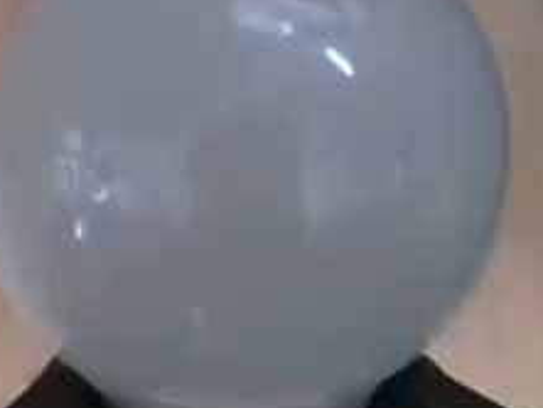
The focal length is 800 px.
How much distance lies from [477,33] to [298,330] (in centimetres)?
3.8

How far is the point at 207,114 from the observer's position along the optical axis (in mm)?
78

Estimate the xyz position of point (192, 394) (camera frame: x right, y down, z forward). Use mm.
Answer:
(-9, 20, 84)

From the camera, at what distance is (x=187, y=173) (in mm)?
79

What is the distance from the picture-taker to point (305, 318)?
0.08 m

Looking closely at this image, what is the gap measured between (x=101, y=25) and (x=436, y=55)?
3.4cm

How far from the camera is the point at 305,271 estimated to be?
81 mm

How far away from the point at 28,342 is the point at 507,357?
0.07 m

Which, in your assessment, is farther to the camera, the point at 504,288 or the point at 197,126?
the point at 504,288

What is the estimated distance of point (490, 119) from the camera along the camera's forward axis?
8.9 centimetres

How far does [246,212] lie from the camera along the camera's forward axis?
0.260ft

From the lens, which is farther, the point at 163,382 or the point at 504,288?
the point at 504,288

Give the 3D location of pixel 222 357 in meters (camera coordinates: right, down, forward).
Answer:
(-0.005, 0.016, 0.083)

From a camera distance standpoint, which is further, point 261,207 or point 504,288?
point 504,288

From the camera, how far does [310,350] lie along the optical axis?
8.3 cm

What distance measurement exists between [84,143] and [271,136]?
0.061 ft

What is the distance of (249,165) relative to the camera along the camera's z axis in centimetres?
7.9

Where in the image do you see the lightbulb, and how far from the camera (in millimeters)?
(239, 185), 79 millimeters
